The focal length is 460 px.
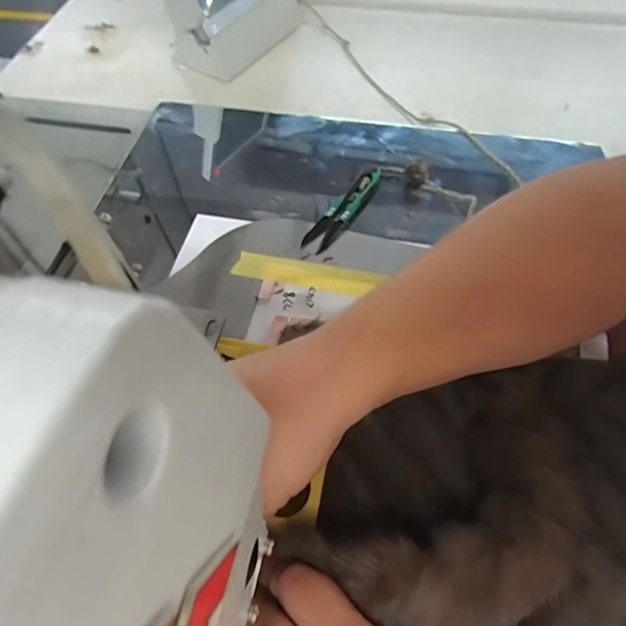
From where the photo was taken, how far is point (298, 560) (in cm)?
22.8

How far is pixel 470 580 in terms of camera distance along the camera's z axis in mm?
201

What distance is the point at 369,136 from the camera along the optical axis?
459mm

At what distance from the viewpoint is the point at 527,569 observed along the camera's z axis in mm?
203

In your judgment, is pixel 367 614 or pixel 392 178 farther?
pixel 392 178

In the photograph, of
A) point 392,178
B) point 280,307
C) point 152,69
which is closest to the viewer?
point 280,307

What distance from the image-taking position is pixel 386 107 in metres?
0.515

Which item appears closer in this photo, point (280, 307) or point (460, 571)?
point (460, 571)

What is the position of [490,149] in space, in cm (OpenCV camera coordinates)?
(17.1, -15.8, 43.9)

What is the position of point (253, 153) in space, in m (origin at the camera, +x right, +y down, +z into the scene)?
(-0.061, -0.164, 0.469)

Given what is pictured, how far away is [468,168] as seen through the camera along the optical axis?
42.7cm

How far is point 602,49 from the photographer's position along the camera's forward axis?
57.9 centimetres

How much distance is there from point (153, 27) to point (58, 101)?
0.173 metres

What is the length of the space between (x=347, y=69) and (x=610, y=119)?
11.87 inches

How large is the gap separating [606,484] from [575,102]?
402 millimetres

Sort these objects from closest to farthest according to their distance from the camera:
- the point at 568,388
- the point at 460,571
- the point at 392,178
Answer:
the point at 460,571
the point at 568,388
the point at 392,178

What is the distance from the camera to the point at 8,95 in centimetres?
54.8

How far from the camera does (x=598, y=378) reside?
0.985 ft

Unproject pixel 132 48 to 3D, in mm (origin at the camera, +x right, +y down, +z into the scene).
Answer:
(-235, -346, 594)

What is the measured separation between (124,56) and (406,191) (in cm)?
43.2

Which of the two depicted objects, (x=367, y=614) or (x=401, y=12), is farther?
(x=401, y=12)

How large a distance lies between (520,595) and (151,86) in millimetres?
597

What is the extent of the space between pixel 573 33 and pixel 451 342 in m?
0.543
